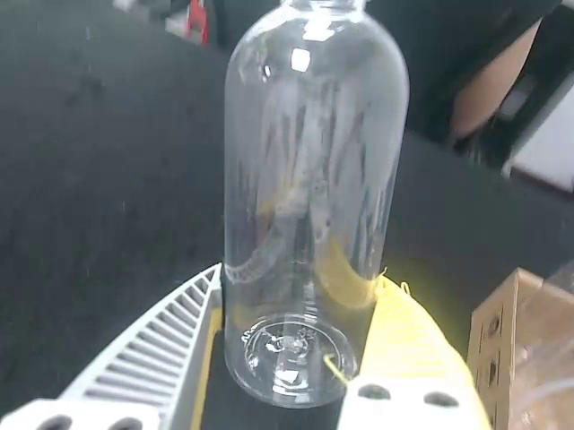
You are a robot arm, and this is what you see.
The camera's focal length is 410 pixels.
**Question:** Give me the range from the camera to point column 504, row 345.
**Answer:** 9.0 inches

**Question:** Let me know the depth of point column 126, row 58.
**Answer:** 18.0 inches

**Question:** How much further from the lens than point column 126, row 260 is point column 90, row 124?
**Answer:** 3.6 inches

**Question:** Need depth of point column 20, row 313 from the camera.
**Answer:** 9.1 inches

